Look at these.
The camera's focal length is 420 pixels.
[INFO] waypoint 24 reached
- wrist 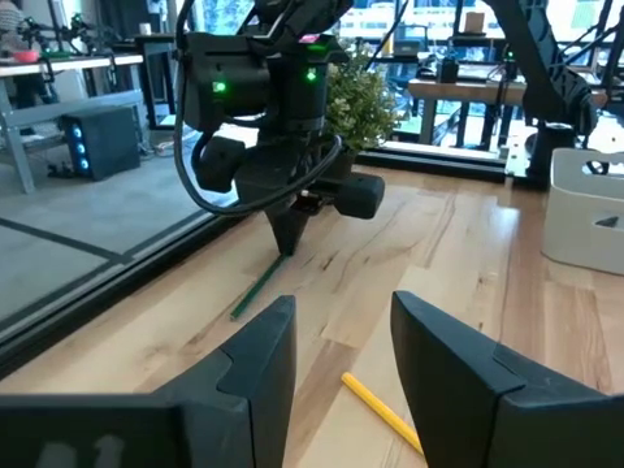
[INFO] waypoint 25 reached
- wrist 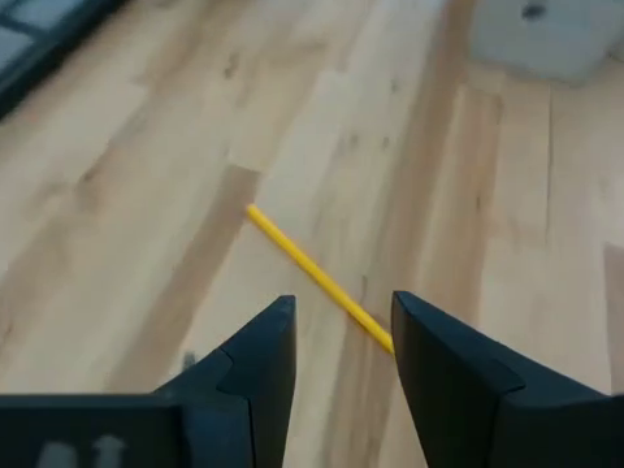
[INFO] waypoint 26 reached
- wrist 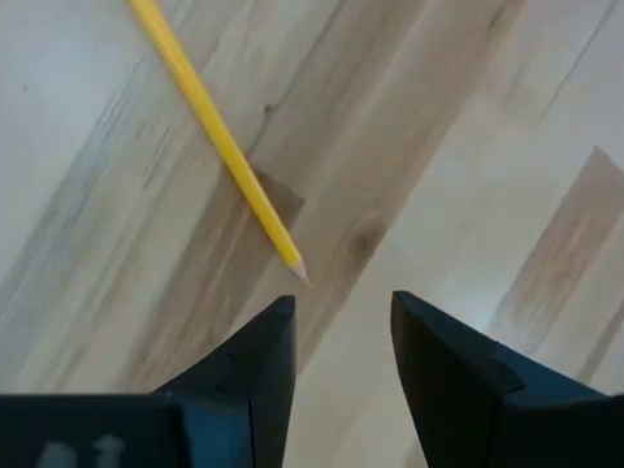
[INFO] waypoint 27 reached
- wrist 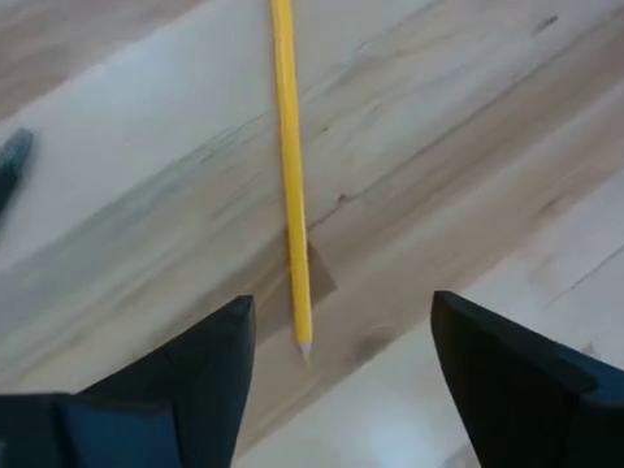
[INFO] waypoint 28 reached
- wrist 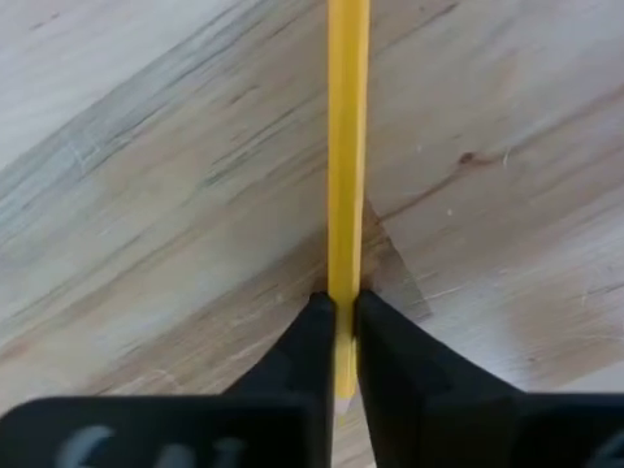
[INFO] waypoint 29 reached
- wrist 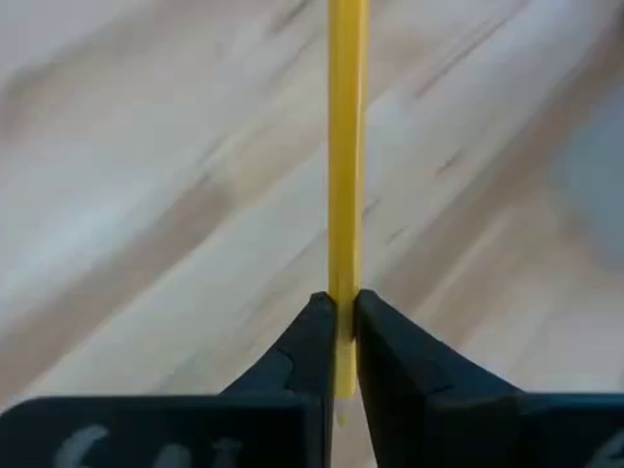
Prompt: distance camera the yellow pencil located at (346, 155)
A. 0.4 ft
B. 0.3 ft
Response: B.

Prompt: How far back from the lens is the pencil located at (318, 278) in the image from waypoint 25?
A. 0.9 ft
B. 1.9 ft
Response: A.

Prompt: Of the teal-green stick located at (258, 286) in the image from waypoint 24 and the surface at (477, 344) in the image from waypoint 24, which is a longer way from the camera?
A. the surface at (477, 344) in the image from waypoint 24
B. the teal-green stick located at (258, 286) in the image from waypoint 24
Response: B.

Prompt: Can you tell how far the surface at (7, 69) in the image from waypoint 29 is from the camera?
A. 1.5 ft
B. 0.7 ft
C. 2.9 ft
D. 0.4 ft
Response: B.

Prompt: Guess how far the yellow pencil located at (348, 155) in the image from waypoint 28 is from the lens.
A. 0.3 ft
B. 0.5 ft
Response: A.

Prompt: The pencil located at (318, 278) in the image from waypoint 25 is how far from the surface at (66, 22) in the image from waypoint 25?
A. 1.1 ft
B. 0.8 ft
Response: A.

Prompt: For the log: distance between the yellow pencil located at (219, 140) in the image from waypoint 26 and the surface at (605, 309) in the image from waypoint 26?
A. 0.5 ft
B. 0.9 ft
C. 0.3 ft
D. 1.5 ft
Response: B.

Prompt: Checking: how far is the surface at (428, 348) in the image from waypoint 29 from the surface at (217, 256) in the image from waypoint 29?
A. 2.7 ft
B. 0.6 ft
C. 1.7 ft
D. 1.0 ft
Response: B.

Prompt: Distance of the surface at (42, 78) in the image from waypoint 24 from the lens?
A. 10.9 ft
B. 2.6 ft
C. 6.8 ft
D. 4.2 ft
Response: A.

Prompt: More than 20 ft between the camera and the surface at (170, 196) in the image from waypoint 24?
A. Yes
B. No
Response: B.

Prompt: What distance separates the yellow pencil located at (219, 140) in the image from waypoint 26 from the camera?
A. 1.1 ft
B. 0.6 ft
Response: B.

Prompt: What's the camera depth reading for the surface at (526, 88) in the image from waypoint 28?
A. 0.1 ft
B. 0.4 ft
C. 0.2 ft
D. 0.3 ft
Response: D.

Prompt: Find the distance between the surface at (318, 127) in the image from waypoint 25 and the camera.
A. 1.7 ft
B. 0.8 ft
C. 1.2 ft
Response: C.

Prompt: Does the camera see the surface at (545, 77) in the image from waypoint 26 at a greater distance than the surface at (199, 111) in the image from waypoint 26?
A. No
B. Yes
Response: B.

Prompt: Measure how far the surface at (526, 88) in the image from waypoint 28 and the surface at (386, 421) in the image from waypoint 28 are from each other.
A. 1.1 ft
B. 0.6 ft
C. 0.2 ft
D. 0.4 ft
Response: C.

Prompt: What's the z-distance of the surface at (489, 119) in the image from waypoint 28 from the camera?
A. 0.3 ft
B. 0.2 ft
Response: A.

